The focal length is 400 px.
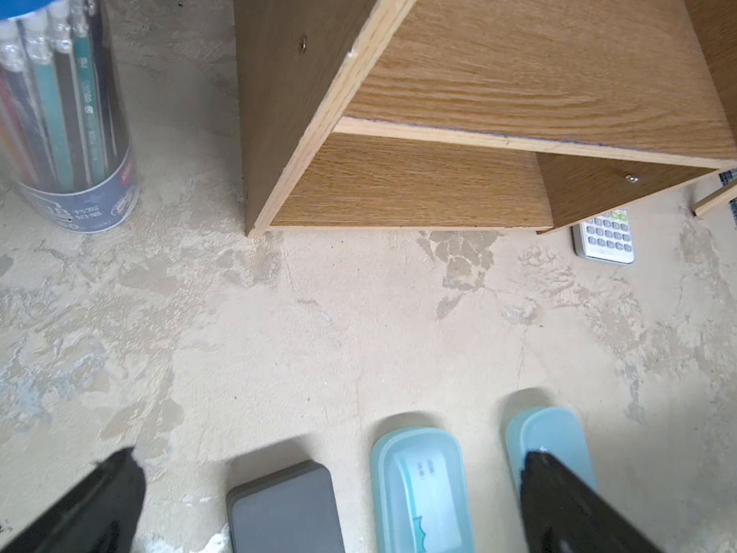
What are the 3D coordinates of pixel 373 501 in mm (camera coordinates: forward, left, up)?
(312, -2, -157)

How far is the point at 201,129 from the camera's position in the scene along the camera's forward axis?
12.00 inches

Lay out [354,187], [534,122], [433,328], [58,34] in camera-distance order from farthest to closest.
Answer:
[433,328] → [354,187] → [534,122] → [58,34]

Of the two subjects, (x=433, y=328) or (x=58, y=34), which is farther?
(x=433, y=328)

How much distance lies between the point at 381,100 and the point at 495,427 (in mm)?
299

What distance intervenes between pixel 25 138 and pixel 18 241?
13.0cm

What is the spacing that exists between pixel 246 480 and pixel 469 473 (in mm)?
184

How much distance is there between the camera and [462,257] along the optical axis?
39.1 cm

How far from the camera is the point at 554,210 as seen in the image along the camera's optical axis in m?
0.423

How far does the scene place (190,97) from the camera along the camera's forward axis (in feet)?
1.003

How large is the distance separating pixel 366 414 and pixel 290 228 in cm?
14.9

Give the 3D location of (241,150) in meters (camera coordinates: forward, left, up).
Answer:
(0.316, 0.106, 0.098)

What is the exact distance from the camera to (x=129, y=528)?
0.282 feet

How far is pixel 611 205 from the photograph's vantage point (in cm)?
37.2

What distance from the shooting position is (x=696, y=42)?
0.300m

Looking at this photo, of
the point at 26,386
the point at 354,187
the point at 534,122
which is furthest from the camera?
the point at 354,187

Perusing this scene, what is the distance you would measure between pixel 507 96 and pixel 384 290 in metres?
0.185

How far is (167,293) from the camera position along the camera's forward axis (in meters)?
0.273

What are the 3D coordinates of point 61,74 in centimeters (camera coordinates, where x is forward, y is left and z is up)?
(12.7, 10.8, 6.7)

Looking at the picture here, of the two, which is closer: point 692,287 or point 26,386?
point 26,386

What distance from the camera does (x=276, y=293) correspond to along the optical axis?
30.7 cm

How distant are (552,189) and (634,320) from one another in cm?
17.8

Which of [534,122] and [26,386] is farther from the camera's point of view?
[26,386]
